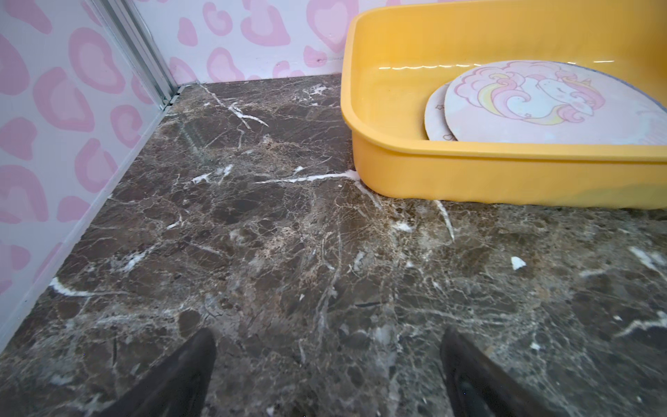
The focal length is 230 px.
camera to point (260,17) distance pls 33.2 cm.
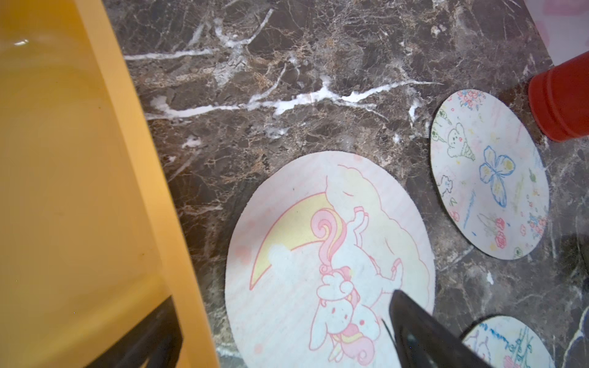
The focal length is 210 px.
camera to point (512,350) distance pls 19.7 cm.
